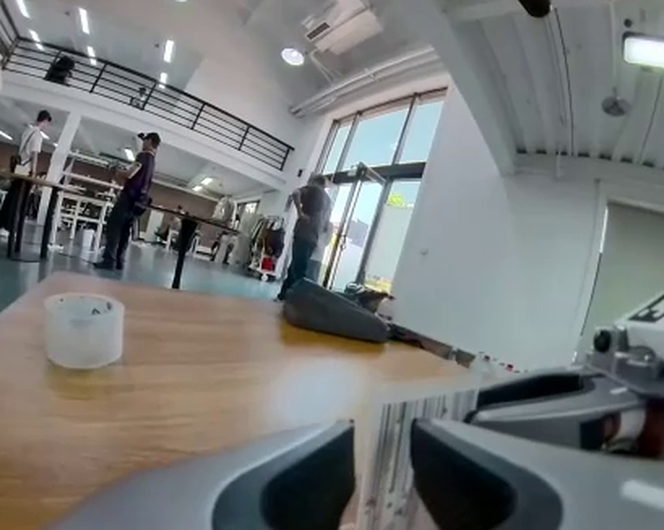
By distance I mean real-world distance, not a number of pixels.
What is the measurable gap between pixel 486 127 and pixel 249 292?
3.516 m

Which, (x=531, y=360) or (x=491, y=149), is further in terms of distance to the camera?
(x=491, y=149)

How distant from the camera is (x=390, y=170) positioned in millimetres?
4034

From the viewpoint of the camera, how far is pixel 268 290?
3995mm

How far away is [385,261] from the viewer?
12.250ft

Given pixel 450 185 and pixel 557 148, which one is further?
pixel 450 185

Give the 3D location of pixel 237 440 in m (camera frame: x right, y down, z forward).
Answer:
(-0.099, 0.166, 0.202)

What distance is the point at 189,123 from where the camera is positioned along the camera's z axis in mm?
4685

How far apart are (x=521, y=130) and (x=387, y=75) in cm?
305.9

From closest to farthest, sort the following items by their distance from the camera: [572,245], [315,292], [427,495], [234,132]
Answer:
[427,495]
[315,292]
[572,245]
[234,132]

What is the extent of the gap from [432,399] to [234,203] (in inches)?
71.44

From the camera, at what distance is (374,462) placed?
0.280 ft

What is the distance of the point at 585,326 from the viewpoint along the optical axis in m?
1.554

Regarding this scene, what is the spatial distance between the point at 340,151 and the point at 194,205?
361.8 cm

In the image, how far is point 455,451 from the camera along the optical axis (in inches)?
2.26

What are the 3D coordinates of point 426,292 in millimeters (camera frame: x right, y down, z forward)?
(1147, 326, 2829)

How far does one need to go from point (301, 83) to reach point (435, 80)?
3.125 meters

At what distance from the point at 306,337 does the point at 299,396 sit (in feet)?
0.901

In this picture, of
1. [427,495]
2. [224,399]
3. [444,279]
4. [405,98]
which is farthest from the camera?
[405,98]

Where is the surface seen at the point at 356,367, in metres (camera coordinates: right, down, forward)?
(0.046, 0.209, 0.471)

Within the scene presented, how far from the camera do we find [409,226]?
322.3 cm

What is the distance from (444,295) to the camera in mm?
2653

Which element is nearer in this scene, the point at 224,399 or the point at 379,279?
the point at 224,399
